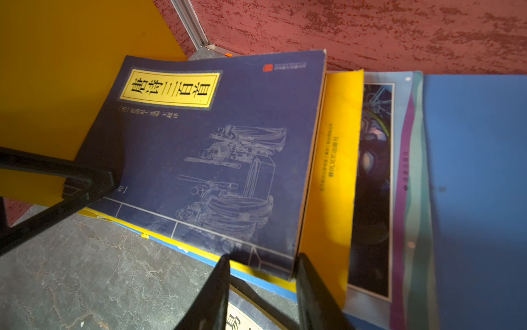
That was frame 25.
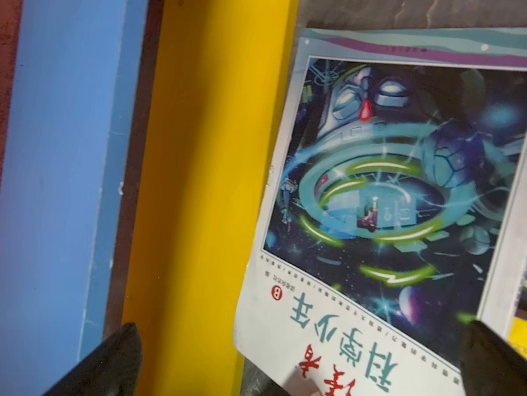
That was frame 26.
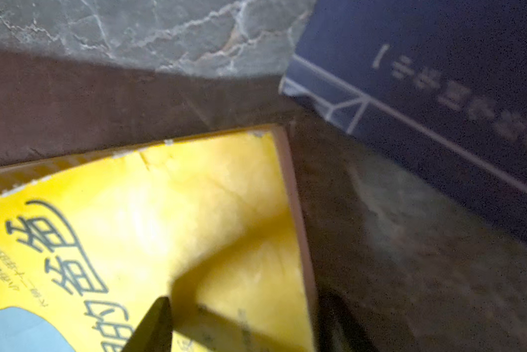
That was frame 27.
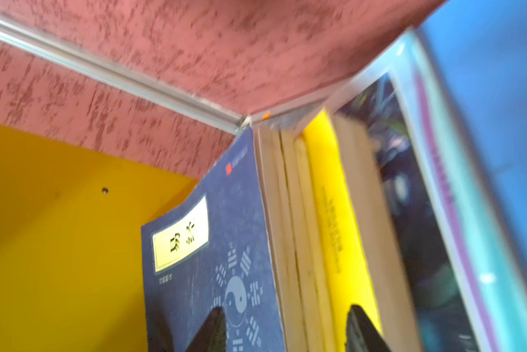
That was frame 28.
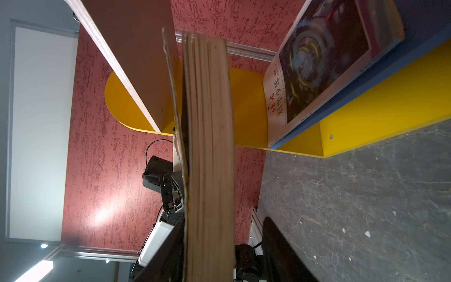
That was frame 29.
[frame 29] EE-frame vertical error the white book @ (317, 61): up: 3 inches
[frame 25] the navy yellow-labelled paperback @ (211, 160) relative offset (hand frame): left: 1 inch; up: 1 inch; forward: 2 inches
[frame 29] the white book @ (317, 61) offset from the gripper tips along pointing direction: 7 inches
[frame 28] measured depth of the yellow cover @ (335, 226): 6 inches
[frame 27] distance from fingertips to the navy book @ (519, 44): 3 inches
